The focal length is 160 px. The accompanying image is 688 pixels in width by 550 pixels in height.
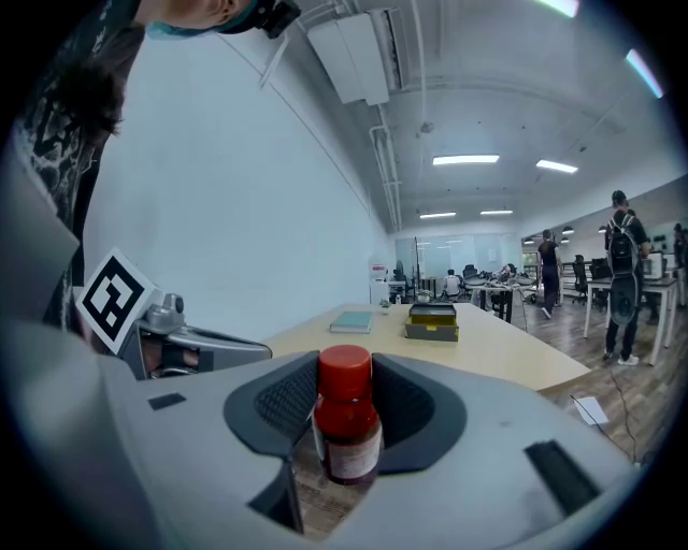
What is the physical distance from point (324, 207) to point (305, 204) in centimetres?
28.0

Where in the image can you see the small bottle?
[347, 429]

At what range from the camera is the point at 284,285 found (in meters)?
0.783

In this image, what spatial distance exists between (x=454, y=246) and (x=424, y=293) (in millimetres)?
5368

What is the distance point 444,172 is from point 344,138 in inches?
129.49

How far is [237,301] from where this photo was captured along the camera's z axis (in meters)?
0.524

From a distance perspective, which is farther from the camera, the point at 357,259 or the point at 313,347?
the point at 357,259

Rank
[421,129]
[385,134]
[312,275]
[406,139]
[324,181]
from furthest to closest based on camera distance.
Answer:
[406,139] > [385,134] > [421,129] > [324,181] > [312,275]

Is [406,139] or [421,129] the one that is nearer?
[421,129]

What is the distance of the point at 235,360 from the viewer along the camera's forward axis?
0.442ft

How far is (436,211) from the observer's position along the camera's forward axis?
17.016ft

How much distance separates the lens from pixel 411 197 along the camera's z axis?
17.087 ft

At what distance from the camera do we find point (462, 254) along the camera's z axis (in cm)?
477.5

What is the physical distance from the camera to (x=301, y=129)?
0.969 m

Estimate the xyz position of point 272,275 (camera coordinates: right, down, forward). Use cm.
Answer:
(-33.6, 1.9, 71.2)

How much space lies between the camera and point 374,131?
182.0 cm

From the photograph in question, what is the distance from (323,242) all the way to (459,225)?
5715 millimetres

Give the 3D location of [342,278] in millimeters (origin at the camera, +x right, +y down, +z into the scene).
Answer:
(-28, 71, 1553)
